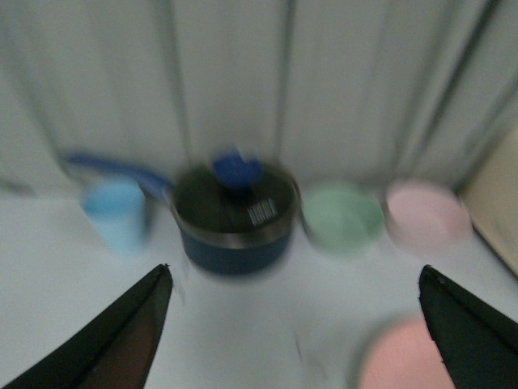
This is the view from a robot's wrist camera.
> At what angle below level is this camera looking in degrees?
39
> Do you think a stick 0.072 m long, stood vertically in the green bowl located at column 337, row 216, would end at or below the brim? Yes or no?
No.
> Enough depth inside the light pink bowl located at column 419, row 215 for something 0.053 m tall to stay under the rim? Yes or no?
No.
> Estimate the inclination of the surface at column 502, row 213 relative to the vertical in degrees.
1
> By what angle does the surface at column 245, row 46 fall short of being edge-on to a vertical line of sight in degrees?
6
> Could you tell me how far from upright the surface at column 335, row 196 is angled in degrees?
26
